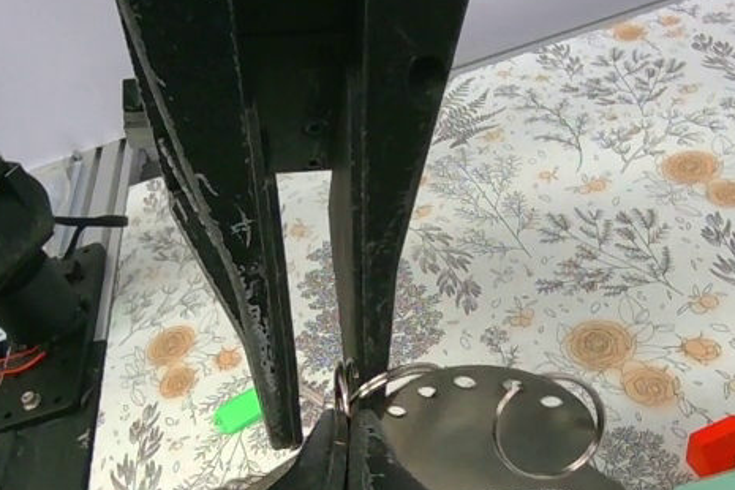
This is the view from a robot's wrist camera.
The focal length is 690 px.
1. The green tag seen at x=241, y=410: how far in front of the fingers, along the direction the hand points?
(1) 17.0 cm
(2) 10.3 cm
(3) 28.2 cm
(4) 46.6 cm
(1) 17.0 cm
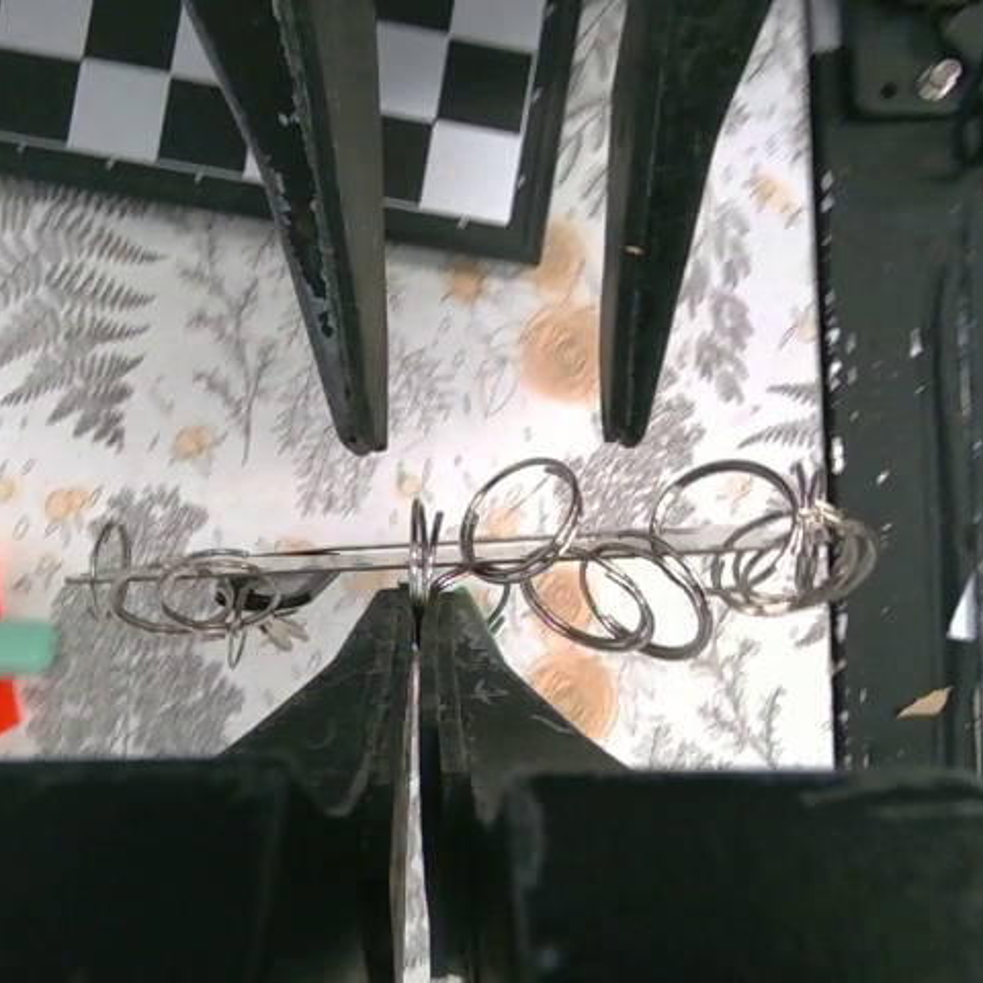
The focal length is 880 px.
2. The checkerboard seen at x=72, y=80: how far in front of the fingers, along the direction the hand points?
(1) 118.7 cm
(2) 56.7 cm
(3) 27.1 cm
(3) 27.1 cm
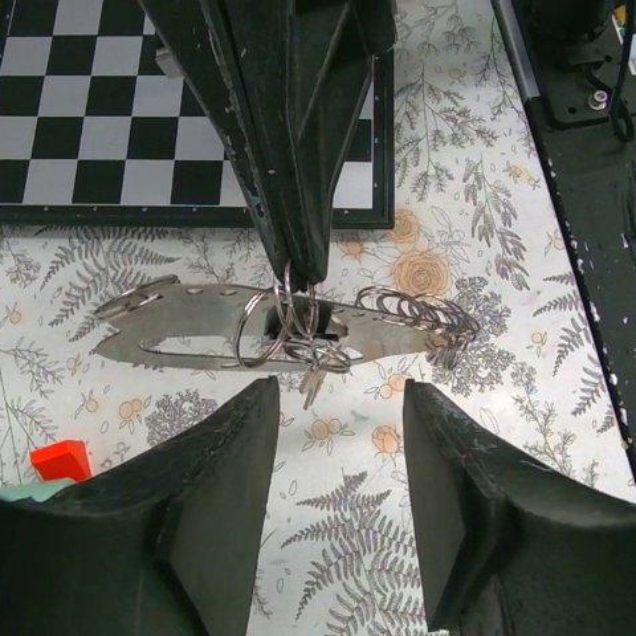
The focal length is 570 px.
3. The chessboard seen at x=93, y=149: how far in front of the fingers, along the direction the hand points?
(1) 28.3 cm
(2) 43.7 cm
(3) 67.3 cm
(1) 28.3 cm
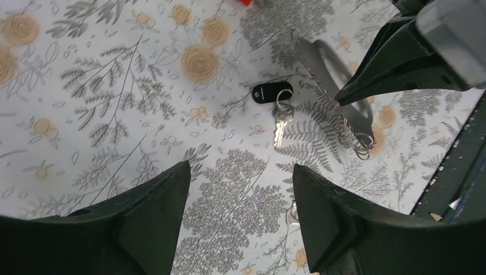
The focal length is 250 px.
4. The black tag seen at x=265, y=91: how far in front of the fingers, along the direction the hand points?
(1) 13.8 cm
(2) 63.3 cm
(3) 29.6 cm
(1) 13.8 cm
